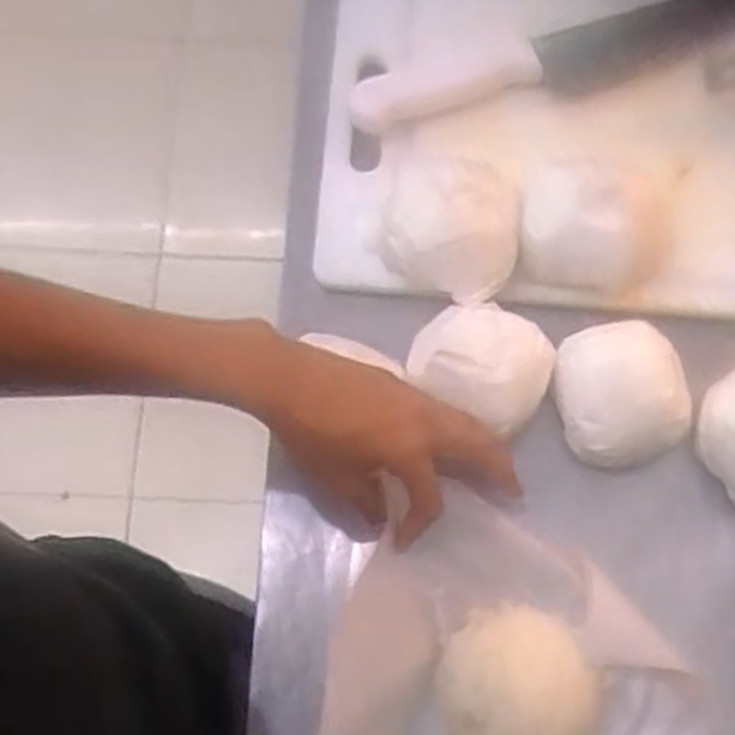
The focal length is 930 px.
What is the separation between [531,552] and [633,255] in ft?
0.641

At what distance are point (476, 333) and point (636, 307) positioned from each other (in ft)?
0.386

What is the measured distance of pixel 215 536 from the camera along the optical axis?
1.399 metres

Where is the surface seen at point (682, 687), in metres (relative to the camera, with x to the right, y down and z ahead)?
(0.184, 0.187, 0.511)

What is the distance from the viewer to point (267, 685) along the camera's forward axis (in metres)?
0.535

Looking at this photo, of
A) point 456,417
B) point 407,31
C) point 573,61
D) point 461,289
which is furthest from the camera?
point 407,31

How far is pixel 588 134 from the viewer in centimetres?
64.3

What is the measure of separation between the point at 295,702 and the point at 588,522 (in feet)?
0.684

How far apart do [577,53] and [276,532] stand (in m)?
0.376

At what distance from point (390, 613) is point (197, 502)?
2.842 feet

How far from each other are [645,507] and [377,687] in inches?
7.89

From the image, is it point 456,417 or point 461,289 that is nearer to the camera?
point 456,417

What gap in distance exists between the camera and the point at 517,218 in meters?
0.566

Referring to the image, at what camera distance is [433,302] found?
597 millimetres

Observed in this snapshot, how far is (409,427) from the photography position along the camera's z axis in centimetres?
48.6

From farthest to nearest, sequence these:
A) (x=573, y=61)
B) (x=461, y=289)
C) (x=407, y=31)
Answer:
(x=407, y=31)
(x=573, y=61)
(x=461, y=289)

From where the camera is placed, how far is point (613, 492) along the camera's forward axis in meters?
0.569

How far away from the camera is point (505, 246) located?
0.568 m

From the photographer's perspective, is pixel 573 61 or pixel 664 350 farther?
pixel 573 61

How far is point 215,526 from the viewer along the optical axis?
1.390 m

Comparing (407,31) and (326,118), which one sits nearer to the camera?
(326,118)

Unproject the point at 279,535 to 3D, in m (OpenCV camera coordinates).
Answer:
(-0.052, 0.101, 0.561)

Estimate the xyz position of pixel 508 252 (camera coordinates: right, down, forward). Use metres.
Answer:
(0.086, -0.069, 0.569)
